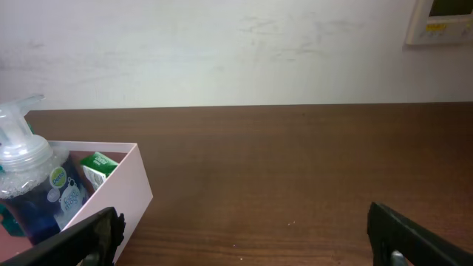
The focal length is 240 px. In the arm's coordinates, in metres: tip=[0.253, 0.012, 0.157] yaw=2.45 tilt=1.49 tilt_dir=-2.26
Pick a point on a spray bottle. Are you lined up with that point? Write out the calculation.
Spray bottle: pixel (43, 192)
Going straight down, the gripper lands: below the picture
Gap right in the picture ~ -0.204 m
Gap up in the picture ~ 0.119 m
Picture right, in the arm's axes = (cos(yaw), sin(yaw)) = (cos(2.45), sin(2.45)) = (-0.770, 0.638)
Picture up, in the arm's axes = (-sin(yaw), cos(yaw)) = (-0.638, -0.770)
Move = gap right * picture right + gap up * picture up = -0.204 * (-0.770, 0.638) + 0.119 * (-0.638, -0.770) = (0.081, -0.222) m
New position = tip + move = (0.253, 0.012) + (0.081, -0.222) = (0.334, -0.210) m
Distance to move = sqrt(0.081**2 + (-0.222)**2) = 0.236 m
Lined up (within 0.02 m)? 0.236 >= 0.02, so no
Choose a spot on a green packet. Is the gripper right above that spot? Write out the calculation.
Green packet: pixel (99, 165)
Going straight down, the gripper lands: below the picture
Gap right in the picture ~ -0.159 m
Gap up in the picture ~ 0.154 m
Picture right, in the arm's axes = (cos(yaw), sin(yaw)) = (cos(2.45), sin(2.45)) = (-0.770, 0.638)
Picture up, in the arm's axes = (-sin(yaw), cos(yaw)) = (-0.638, -0.770)
Move = gap right * picture right + gap up * picture up = -0.159 * (-0.770, 0.638) + 0.154 * (-0.638, -0.770) = (0.024, -0.220) m
New position = tip + move = (0.253, 0.012) + (0.024, -0.220) = (0.277, -0.208) m
Distance to move = sqrt(0.024**2 + (-0.220)**2) = 0.221 m
Lined up (within 0.02 m)? 0.221 >= 0.02, so no
